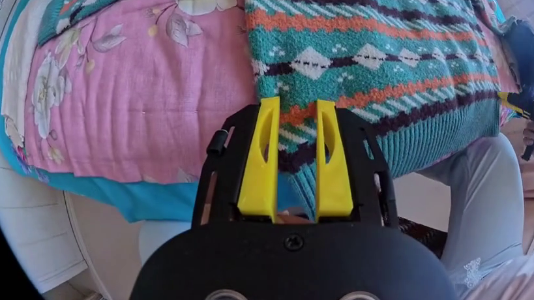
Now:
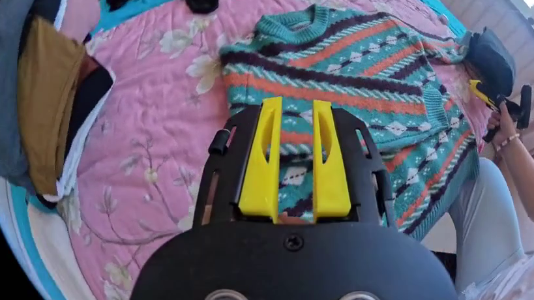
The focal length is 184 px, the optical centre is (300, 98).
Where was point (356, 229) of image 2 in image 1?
on the gripper
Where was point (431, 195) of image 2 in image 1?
[459, 93]
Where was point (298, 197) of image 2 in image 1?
out of view
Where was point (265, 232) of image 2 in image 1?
on the gripper
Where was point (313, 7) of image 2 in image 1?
out of view
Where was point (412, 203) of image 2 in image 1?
[440, 80]
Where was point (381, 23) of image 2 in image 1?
out of view
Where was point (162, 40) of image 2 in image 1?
out of view
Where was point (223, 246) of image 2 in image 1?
on the gripper
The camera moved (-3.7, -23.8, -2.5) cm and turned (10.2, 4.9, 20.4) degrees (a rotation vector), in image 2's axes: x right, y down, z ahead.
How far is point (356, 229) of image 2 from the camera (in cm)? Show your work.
Match in image 1: it moves with the camera, so can't triangulate
Depth ≈ 4.8 cm
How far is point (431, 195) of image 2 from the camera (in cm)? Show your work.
Match in image 1: (459, 93)
Lens distortion: too large to triangulate
Depth ≈ 27.4 cm
